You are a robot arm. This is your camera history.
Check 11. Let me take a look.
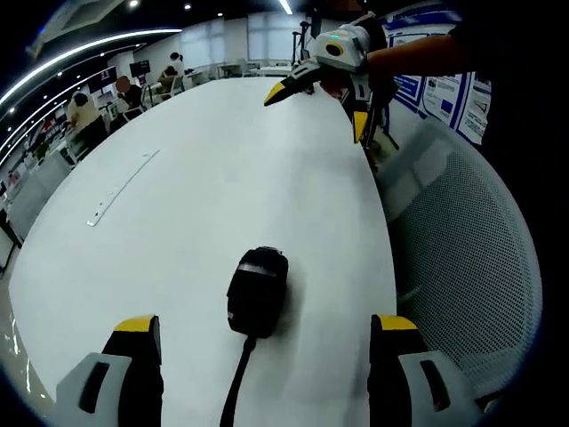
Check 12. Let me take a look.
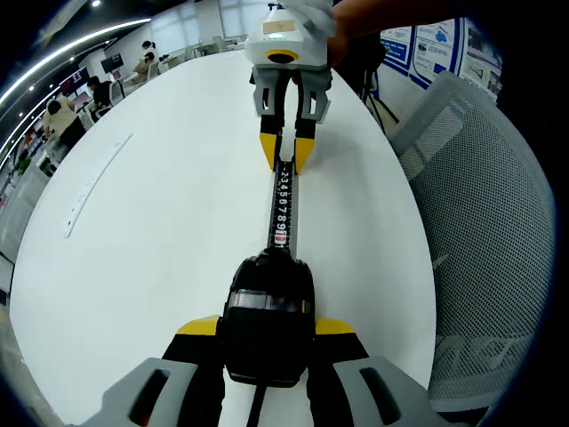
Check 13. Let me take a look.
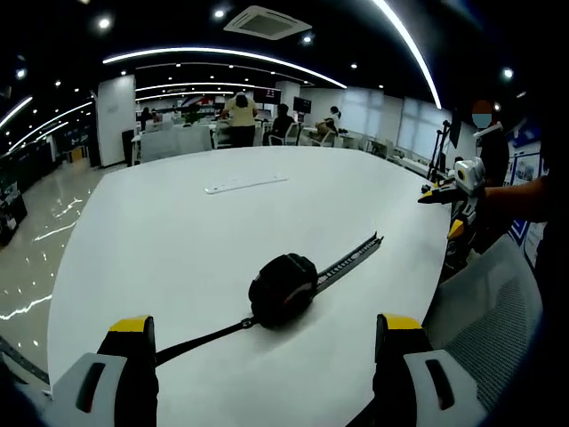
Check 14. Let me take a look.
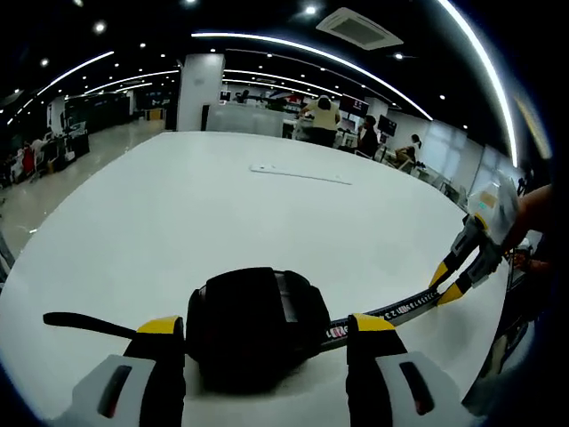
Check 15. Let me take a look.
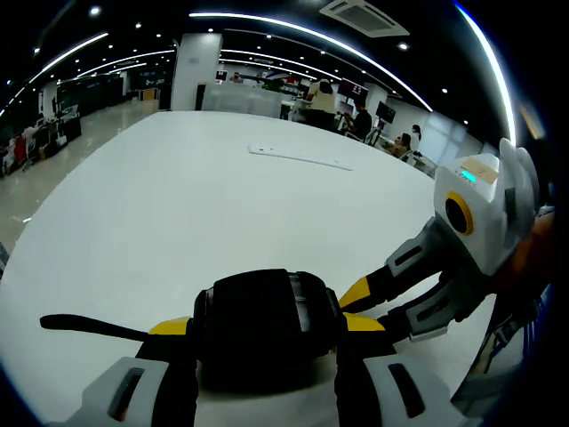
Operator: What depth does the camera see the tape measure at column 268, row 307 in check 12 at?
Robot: 8.3 centimeters.
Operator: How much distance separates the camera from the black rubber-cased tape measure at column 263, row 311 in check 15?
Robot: 7.4 centimeters.
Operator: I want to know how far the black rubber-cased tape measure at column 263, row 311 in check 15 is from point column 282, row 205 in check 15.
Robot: 21.6 centimeters.
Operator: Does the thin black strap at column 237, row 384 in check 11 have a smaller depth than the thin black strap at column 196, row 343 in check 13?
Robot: Yep.
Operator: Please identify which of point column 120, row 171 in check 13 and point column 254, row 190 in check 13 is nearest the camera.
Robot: Point column 254, row 190 in check 13.
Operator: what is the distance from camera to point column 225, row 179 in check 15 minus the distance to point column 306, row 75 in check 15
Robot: -467.2 centimeters.
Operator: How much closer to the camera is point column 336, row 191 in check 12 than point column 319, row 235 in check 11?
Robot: 5.3 centimeters.
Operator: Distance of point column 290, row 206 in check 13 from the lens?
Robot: 48.0 centimeters.
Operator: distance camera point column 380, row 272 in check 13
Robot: 30.1 centimeters.
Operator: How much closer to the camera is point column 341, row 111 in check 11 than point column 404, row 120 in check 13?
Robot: 343.1 centimeters.
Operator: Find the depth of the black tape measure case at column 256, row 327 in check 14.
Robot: 7.3 centimeters.
